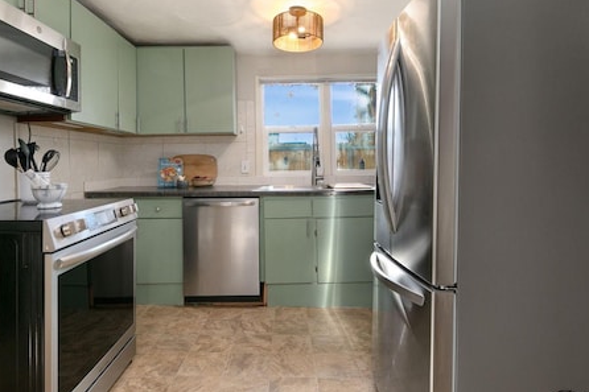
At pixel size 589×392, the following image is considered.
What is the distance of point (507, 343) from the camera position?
3.86 feet

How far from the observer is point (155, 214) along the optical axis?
9.36 ft

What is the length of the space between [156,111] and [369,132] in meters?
2.01

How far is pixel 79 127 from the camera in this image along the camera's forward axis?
2.43m

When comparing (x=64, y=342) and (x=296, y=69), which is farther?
(x=296, y=69)

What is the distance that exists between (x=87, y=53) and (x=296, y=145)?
1.94 m

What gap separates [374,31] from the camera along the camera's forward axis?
2855 millimetres

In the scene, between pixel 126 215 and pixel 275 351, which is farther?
pixel 275 351

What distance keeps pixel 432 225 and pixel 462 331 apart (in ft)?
1.11

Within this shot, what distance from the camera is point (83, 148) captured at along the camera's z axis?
108 inches

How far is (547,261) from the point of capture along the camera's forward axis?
1163mm

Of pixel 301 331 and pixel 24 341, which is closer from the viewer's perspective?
pixel 24 341

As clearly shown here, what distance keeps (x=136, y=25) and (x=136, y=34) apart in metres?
0.22

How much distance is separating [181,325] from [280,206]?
43.5 inches

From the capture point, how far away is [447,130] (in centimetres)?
108

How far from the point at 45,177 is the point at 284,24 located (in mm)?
1577

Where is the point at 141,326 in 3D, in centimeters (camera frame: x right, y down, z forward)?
(-107, 90, 259)

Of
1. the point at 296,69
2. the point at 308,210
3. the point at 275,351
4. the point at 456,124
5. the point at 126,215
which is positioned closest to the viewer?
the point at 456,124

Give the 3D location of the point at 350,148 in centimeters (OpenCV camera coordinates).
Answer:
(55, -49, 356)

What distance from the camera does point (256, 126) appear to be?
3.48 m

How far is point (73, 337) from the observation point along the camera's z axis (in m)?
1.51

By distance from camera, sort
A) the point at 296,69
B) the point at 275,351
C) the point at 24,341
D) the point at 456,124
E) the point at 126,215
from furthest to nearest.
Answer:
the point at 296,69 > the point at 275,351 > the point at 126,215 > the point at 24,341 > the point at 456,124

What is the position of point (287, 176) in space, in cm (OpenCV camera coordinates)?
(-8, -21, 356)
